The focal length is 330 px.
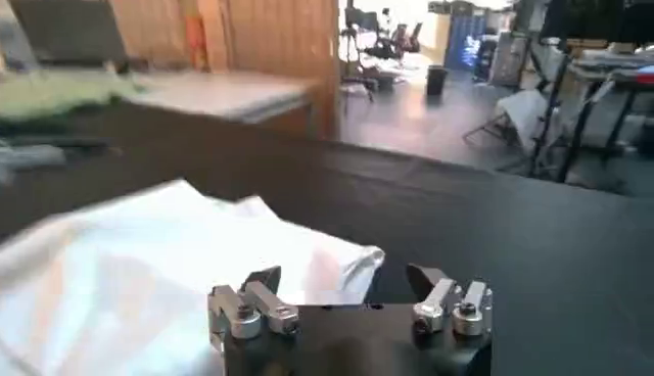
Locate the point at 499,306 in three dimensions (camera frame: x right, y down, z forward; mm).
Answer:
(141, 94, 275)

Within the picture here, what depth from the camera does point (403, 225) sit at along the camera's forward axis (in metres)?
0.380

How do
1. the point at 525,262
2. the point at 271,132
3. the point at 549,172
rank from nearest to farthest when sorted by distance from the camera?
1. the point at 525,262
2. the point at 271,132
3. the point at 549,172

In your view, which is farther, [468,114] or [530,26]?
[468,114]

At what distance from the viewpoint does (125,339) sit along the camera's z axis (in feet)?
0.729

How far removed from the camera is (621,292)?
28.8 centimetres

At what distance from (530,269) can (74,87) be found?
126.4 cm

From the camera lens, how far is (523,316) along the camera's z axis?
10.41 inches

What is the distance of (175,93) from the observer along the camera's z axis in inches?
39.85

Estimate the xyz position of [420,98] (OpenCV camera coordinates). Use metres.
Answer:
(1.372, -1.407, 5.001)

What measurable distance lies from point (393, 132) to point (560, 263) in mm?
3321

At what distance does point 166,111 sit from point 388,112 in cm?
370.8

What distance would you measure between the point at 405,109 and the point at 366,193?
4221 mm

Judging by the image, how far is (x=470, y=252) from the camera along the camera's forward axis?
33.5cm

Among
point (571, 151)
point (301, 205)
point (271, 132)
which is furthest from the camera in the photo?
point (571, 151)

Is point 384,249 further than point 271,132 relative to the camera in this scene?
No

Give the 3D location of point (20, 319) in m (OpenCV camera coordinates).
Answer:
(-0.219, 0.090, 0.234)

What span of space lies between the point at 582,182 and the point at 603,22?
4.094 ft

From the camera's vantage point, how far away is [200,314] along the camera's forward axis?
24.4 centimetres

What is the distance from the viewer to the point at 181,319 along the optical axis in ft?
0.785

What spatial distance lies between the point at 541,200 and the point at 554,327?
22.2 cm

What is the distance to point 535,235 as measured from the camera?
14.25 inches

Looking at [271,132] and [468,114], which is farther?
[468,114]
